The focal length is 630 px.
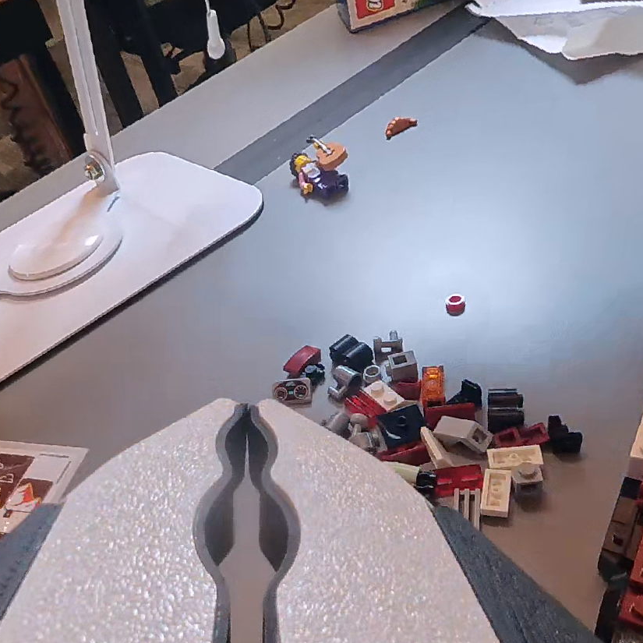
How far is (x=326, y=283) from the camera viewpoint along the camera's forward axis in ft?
1.03

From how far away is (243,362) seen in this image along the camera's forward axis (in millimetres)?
280

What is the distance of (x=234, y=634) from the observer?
0.576 ft

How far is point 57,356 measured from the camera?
314 millimetres
